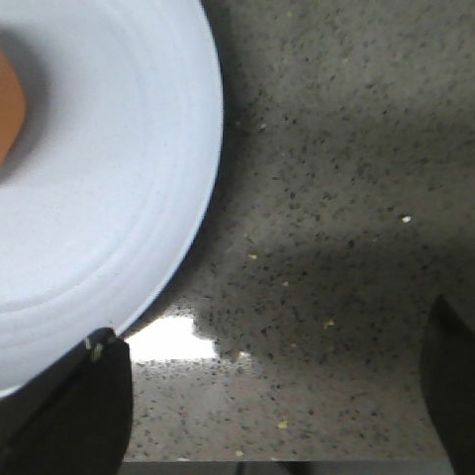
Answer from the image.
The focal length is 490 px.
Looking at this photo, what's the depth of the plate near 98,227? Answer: Its depth is about 21.9 cm.
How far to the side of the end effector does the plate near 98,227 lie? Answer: That's 7.8 cm left.
